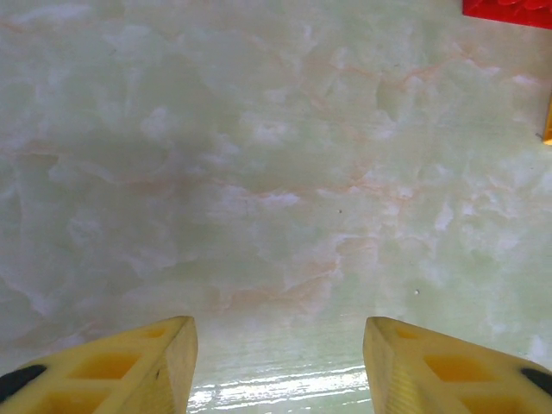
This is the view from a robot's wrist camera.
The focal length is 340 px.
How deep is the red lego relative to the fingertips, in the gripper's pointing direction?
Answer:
around 0.142 m
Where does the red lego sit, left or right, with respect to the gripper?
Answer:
right
